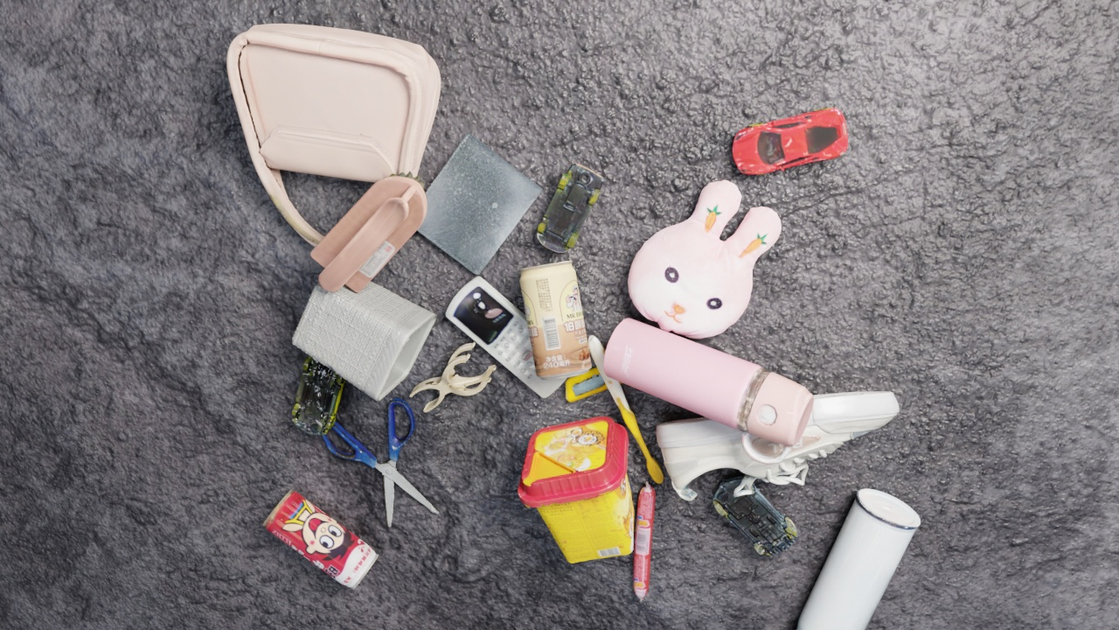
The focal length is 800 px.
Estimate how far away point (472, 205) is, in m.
0.825
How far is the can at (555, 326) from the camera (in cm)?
82.4
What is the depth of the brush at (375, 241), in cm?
78.2
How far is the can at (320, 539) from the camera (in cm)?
96.3
